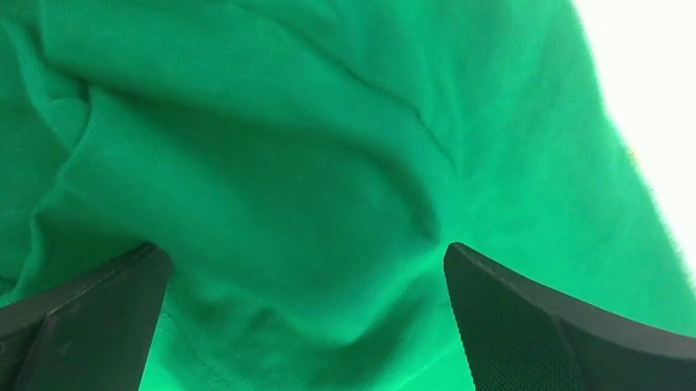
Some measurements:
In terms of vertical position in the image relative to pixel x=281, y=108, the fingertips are further down.
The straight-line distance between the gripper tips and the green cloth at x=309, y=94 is 51 mm.
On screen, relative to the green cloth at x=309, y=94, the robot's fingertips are lower.
